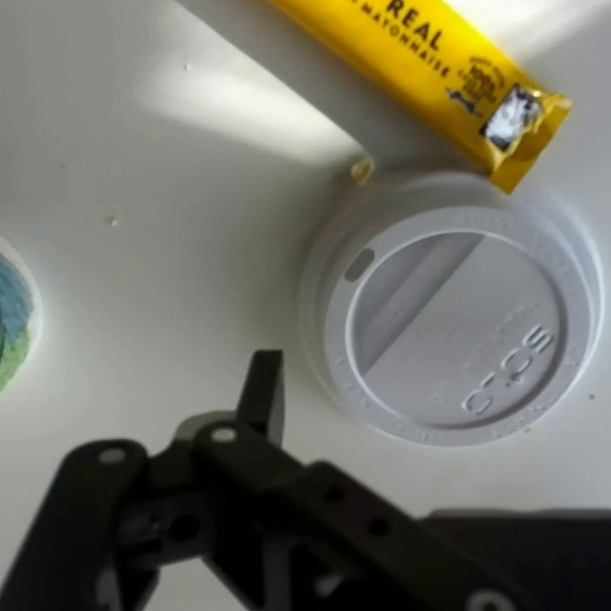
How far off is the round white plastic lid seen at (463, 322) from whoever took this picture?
19.2 cm

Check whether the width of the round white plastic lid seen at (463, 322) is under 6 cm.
no

